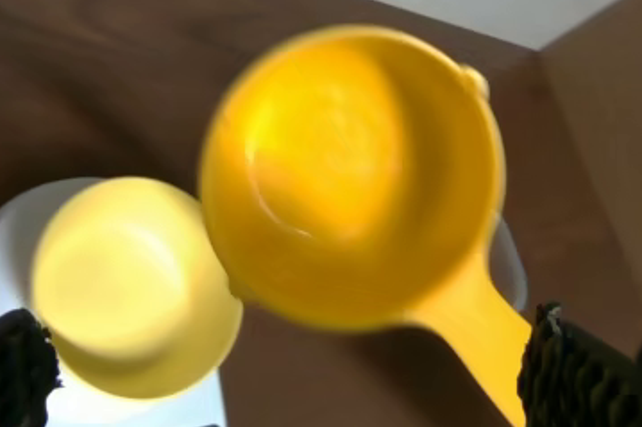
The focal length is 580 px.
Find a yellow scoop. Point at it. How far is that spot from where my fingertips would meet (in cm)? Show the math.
Where the fingertips would meet: at (287, 351), depth ~ 9.5 cm
Yellow scoop: at (353, 154), depth ~ 14.5 cm
Ahead = object depth - fingertip depth = 14.5 - 9.5 = 5.0 cm
Right of the fingertips ~ 1.6 cm
Down from the fingertips ~ -3.1 cm
Straight-line distance = sqrt(ahead**2 + right**2 + down**2) = sqrt(5.0**2 + 1.6**2 + (-3.1)**2) = 6.1 cm
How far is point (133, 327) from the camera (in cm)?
34.4
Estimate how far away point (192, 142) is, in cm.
46.8
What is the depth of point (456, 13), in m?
0.83
